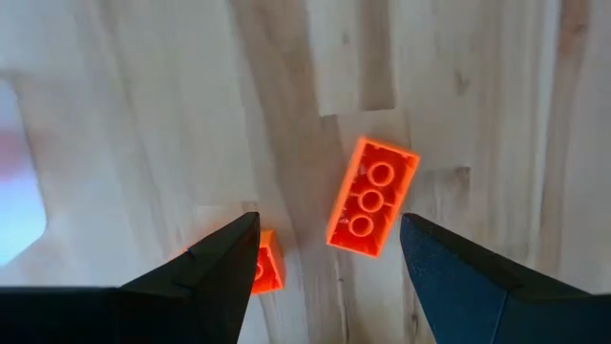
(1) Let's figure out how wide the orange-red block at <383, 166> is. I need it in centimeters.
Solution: I'd put it at 3.4 cm.
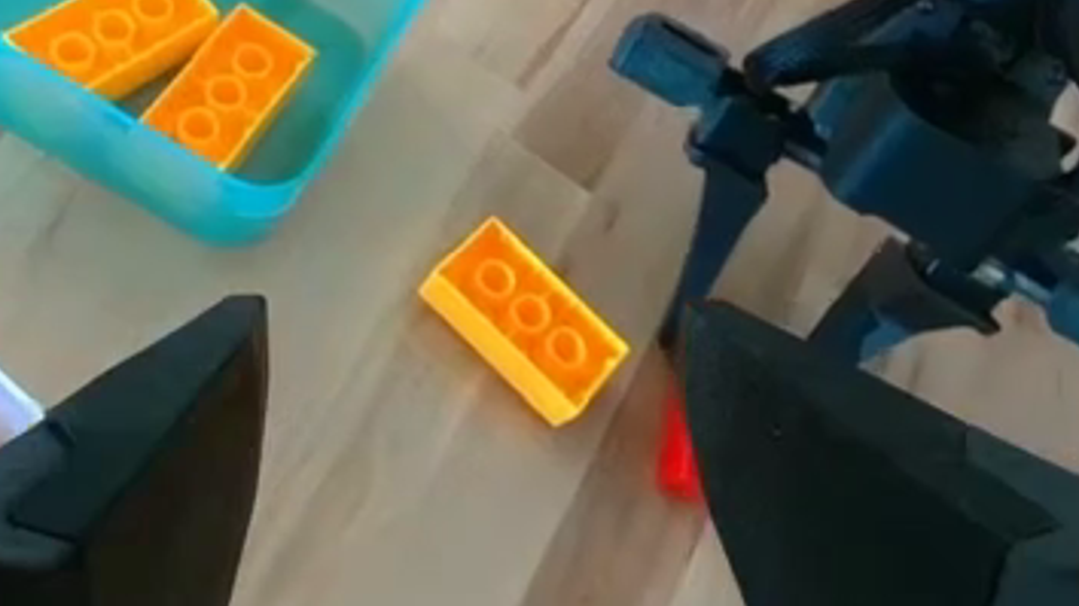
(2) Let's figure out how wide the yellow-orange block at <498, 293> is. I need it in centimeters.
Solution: I'd put it at 3.6 cm.
